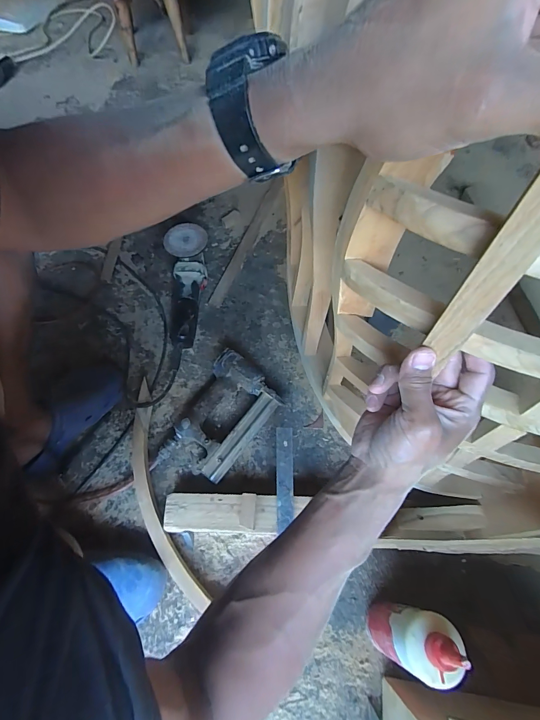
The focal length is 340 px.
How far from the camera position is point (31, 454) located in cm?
58.8

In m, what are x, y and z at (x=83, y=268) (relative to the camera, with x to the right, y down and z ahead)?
(-0.481, -0.236, 0.868)

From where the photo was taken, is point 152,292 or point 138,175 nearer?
point 138,175

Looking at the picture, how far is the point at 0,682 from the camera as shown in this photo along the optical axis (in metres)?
0.145

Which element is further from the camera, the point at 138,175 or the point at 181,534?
the point at 181,534

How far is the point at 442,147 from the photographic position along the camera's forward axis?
0.461ft

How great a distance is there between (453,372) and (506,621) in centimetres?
51.5

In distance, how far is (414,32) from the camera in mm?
121

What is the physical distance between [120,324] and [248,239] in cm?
39.9

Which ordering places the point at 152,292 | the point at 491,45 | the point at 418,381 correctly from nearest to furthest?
the point at 491,45, the point at 418,381, the point at 152,292

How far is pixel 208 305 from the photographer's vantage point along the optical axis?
31.83 inches

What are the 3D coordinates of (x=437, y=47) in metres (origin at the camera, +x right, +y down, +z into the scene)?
(0.060, -0.111, 0.119)

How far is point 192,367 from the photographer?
0.737 m

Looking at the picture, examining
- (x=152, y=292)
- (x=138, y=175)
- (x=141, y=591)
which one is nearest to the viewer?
(x=138, y=175)

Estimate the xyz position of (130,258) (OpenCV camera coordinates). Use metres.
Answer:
(-0.366, -0.265, 0.877)

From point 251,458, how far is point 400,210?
0.521 meters

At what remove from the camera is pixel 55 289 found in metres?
0.841

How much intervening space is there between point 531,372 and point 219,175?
261 mm

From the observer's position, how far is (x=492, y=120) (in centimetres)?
12.5

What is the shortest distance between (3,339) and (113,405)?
26.9 centimetres

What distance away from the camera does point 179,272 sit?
2.528 feet

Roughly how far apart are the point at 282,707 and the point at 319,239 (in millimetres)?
639

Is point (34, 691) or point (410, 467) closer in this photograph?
point (34, 691)
